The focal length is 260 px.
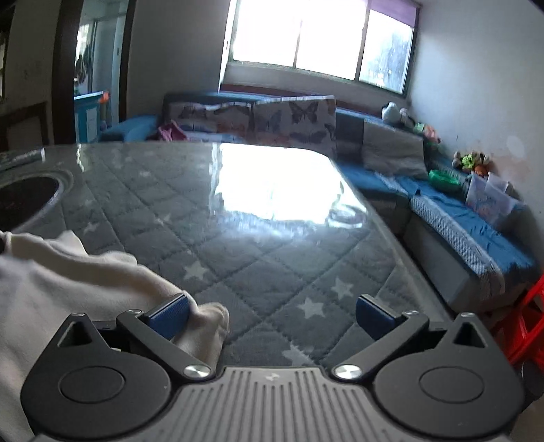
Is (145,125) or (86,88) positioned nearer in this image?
(145,125)

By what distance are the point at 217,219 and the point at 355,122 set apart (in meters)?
1.918

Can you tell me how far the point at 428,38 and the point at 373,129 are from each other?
1612 millimetres

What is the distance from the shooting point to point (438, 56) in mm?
1847

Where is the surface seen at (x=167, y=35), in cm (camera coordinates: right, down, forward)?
(-81.0, -145.4, 149.8)

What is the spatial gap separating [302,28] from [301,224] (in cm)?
275.2

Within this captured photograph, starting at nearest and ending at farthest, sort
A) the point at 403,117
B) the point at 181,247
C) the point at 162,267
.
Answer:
the point at 162,267, the point at 181,247, the point at 403,117

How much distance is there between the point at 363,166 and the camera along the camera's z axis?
1817mm

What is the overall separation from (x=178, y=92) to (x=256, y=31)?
1.181 metres

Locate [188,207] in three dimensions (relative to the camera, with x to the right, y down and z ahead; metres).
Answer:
(-0.103, -0.017, 0.304)

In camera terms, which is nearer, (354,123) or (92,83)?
(354,123)

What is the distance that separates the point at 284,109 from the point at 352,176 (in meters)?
0.681

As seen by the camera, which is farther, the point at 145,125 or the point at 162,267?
the point at 145,125

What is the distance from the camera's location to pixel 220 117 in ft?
5.494

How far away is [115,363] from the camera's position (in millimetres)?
47

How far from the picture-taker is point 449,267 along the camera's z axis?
1106 mm

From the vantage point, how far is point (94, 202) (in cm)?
28.6

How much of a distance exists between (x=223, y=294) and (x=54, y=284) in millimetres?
139

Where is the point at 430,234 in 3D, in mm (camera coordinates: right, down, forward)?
(916, 66, 1291)

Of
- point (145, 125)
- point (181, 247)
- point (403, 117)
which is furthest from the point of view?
point (403, 117)

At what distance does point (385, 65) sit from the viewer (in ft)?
7.763

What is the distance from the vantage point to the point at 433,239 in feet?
4.126

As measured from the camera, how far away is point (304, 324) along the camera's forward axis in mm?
180
